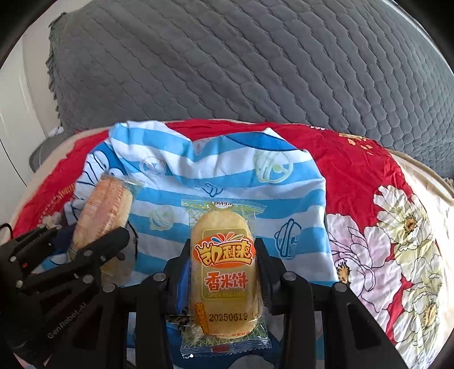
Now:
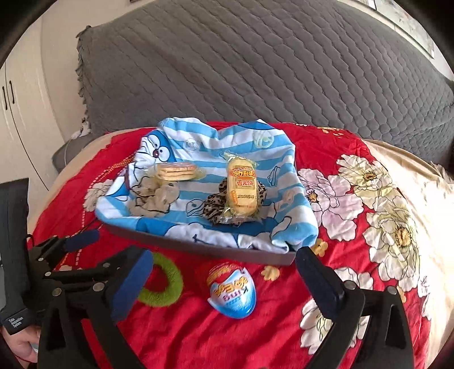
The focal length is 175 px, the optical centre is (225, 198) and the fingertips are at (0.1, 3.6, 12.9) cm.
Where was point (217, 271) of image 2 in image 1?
out of view
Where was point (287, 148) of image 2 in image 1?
[314, 184]
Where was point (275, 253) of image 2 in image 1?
out of view
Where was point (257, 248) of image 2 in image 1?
out of view
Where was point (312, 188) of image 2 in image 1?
[343, 257]
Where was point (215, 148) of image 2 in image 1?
[187, 176]
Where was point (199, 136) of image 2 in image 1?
[162, 154]
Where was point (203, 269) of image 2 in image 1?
out of view
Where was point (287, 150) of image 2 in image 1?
[314, 189]
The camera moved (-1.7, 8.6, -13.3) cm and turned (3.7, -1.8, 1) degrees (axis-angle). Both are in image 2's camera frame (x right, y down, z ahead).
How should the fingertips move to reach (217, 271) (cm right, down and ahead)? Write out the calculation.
Same point in image 1: out of view, so can't triangulate
Estimated depth ≈ 16.7 cm
Right of the camera ≈ -0.9 cm
Down from the camera ≈ 7.4 cm
From the fingertips = (right, down, depth) - fingertips = (-0.9, 7.4, 16.7) - (0.1, 3.6, 12.9) = (-1.0, 3.8, 3.8) cm
If I closed now, would that point be between the fingertips? no
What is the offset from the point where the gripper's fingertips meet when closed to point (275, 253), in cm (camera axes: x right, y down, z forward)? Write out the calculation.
Same point in image 1: out of view, so can't triangulate
Estimated depth ≈ 17.7 cm
Right of the camera ≈ 5.3 cm
Down from the camera ≈ 6.0 cm
From the fingertips = (right, down, depth) - fingertips = (5.3, 6.0, 17.7) - (0.1, 3.6, 12.9) = (5.2, 2.4, 4.8) cm
If I closed now, would that point be between the fingertips? no
